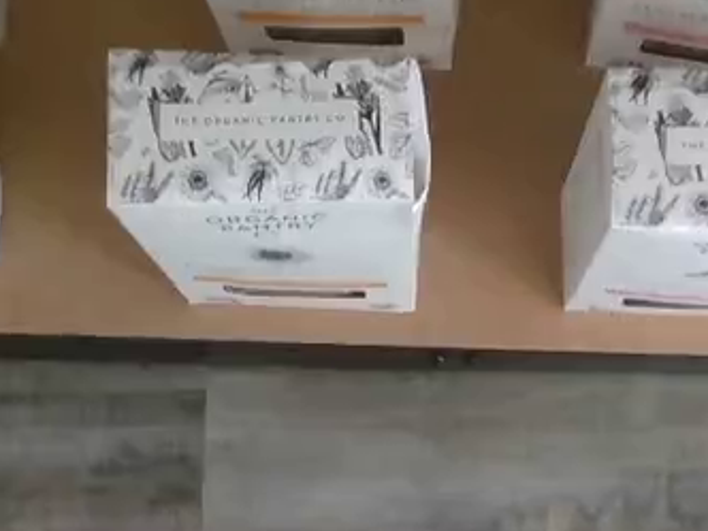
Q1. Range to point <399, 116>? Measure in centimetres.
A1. 49 cm

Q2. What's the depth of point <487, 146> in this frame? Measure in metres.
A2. 0.69 m

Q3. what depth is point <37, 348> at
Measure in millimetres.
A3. 749 mm

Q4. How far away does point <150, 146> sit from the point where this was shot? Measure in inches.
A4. 20 in

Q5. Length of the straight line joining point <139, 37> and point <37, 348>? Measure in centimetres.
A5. 19 cm

